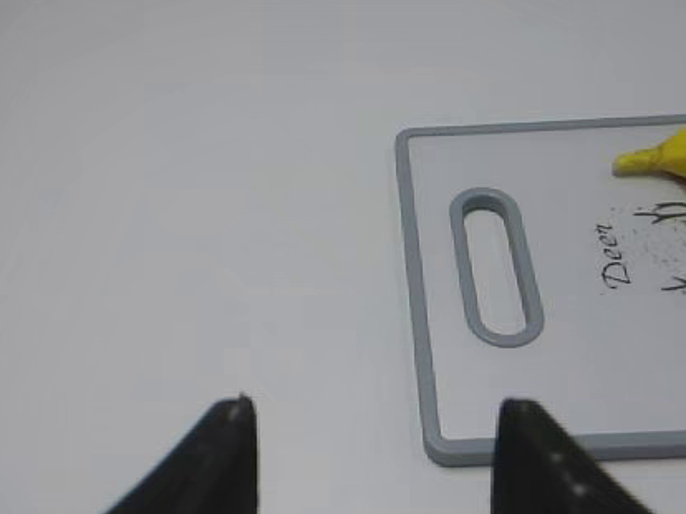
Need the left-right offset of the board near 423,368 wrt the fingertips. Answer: 28 mm right.
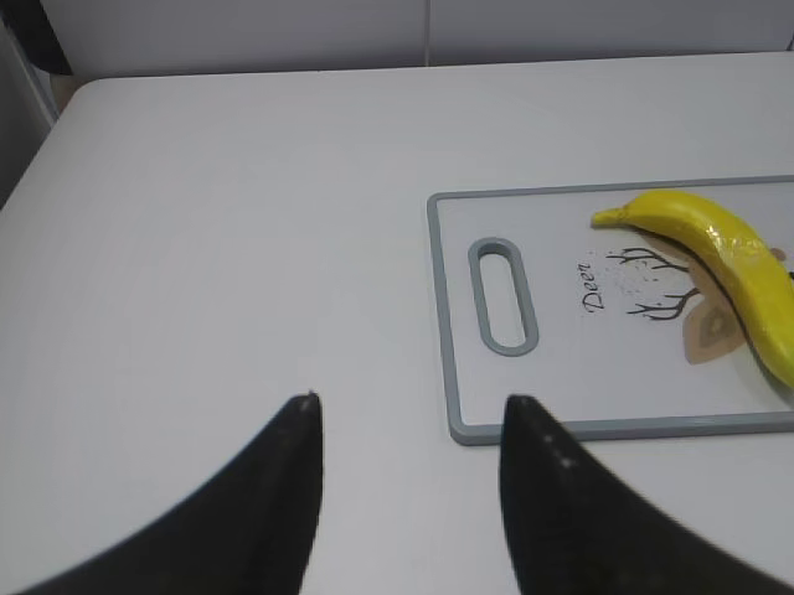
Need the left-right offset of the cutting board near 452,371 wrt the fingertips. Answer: 31 mm right.
